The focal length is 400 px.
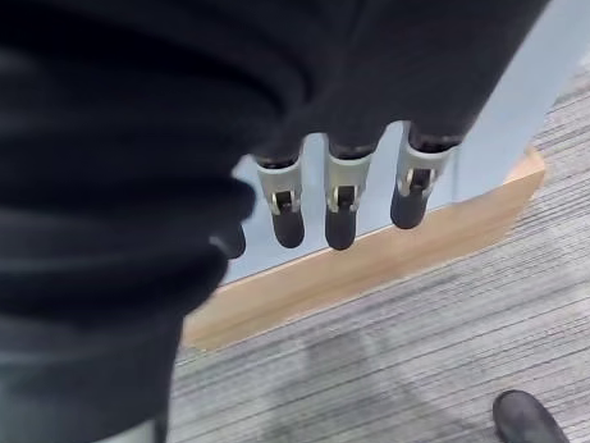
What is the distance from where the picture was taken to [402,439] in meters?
0.485

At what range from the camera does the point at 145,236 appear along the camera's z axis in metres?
0.062

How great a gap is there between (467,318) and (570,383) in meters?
0.134

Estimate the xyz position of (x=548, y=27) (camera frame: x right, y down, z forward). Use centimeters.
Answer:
(13.9, -10.5, 24.3)

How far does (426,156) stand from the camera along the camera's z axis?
13.0cm

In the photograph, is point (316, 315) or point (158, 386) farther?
point (316, 315)

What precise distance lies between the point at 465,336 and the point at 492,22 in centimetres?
51.3

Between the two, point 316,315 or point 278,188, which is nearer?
point 278,188

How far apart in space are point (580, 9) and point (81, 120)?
27.4cm

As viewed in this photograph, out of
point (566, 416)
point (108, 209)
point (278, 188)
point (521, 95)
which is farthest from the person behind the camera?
point (566, 416)

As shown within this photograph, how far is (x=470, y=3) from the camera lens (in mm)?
71

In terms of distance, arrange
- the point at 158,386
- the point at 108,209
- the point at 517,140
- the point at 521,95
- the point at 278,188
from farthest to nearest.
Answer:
1. the point at 517,140
2. the point at 521,95
3. the point at 278,188
4. the point at 158,386
5. the point at 108,209

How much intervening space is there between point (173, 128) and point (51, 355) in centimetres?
3.9

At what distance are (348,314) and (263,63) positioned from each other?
1.699 feet

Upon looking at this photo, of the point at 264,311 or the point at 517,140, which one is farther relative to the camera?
the point at 264,311

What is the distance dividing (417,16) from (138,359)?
0.258 ft

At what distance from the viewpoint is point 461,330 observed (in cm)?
52.1

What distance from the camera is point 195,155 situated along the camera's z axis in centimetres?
6.6

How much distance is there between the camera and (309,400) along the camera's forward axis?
1.717 feet

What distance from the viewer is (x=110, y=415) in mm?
76

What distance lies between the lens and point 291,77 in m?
0.072

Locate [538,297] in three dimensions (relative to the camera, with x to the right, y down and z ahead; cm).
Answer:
(30.9, 9.8, 51.9)

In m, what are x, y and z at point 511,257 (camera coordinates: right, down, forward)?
(0.284, 0.050, 0.542)
